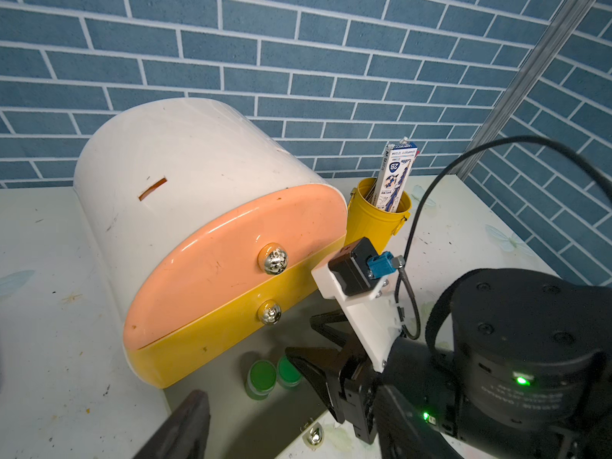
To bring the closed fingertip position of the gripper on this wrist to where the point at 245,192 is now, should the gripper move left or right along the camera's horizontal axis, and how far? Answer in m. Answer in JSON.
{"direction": "left", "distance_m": 0.037}

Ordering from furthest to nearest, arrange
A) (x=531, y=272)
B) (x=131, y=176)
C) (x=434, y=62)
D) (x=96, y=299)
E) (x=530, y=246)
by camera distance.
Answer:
(x=530, y=246)
(x=434, y=62)
(x=96, y=299)
(x=131, y=176)
(x=531, y=272)

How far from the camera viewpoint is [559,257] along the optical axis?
0.641m

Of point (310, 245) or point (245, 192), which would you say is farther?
point (310, 245)

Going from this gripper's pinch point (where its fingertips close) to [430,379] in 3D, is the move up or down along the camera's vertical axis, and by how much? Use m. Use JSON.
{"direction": "down", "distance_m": 0.043}

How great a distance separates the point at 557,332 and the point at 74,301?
1.630 feet

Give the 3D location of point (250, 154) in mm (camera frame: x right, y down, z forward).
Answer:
(-45, -55, 208)

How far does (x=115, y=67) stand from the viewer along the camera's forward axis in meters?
0.406

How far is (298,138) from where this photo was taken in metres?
0.595

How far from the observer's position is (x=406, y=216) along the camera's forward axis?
460 millimetres

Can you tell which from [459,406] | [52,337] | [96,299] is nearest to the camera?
[459,406]

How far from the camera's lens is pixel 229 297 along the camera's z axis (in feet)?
0.660

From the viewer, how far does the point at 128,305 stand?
15.7 cm

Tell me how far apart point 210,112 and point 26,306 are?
1.184ft

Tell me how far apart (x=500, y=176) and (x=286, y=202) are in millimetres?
802

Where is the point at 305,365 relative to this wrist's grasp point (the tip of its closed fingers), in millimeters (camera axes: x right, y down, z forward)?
(4, 63, 142)

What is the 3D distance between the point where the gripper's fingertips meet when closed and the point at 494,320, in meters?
0.105

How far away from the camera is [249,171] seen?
190 mm

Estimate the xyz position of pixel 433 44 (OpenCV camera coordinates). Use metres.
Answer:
(0.256, -0.347, 0.556)

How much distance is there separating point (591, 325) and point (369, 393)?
0.428 feet

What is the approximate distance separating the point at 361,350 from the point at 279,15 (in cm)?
48.3

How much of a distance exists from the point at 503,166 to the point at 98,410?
3.209 feet

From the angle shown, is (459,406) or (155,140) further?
(155,140)

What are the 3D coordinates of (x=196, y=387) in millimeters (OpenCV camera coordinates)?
(-109, 146, 240)

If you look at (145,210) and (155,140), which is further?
(155,140)

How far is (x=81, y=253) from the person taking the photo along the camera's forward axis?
1.294 feet

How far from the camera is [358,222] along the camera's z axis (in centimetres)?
46.9
